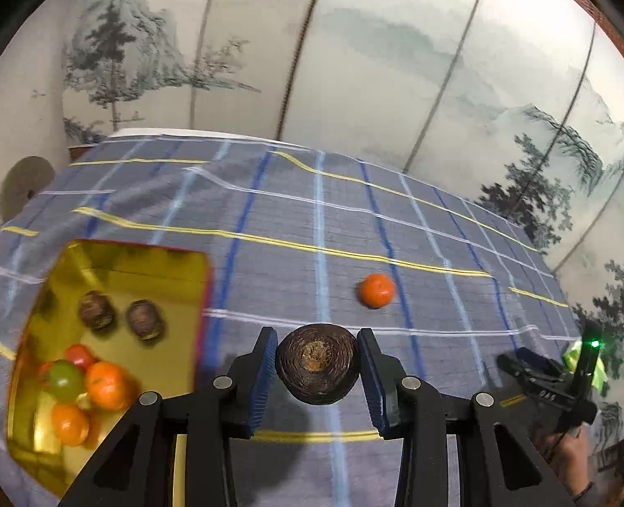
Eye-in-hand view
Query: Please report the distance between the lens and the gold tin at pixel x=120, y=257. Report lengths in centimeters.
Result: 20.6 centimeters
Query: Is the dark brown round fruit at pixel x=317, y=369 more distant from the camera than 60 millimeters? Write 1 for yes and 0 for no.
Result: 1
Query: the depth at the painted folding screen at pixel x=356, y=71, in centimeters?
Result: 66.1 centimeters
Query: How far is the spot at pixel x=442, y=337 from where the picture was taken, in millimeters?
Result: 267 millimeters
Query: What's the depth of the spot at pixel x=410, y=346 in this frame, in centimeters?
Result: 25.0 centimeters
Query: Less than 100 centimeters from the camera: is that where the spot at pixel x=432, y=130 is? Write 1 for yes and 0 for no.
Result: 1
